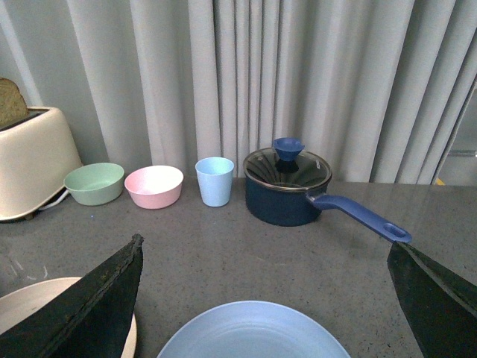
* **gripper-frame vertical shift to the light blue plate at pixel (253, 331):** 0.268 m down
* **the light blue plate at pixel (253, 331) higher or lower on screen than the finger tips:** lower
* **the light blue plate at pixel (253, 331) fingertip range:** 0.305 m
